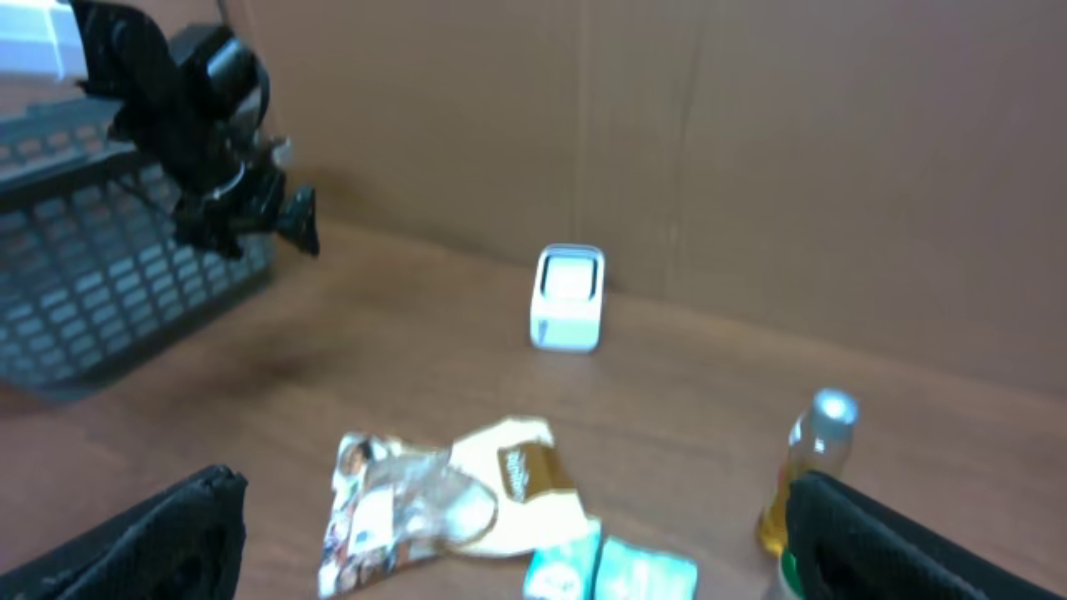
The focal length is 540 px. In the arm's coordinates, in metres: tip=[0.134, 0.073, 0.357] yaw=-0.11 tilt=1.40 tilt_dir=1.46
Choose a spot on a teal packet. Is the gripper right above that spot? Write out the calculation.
Teal packet: pixel (561, 574)
Going straight down, the gripper lands: below the picture
Offset right in the picture: about 0.020 m
Offset up in the picture: about 0.175 m
Picture right, in the arm's axes = (cos(yaw), sin(yaw)) = (cos(-0.11), sin(-0.11)) = (0.994, -0.110)
Picture up, in the arm's axes = (-sin(yaw), cos(yaw)) = (0.110, 0.994)
Move = offset right * picture right + offset up * picture up = 0.020 * (0.994, -0.110) + 0.175 * (0.110, 0.994) = (0.039, 0.172) m
Goal = tip + move = (0.134, 0.073) + (0.039, 0.172) = (0.173, 0.245) m
Distance to move = sqrt(0.039^2 + 0.172^2) = 0.176 m
Lined up (within 0.02 m)? 0.176 >= 0.02, so no
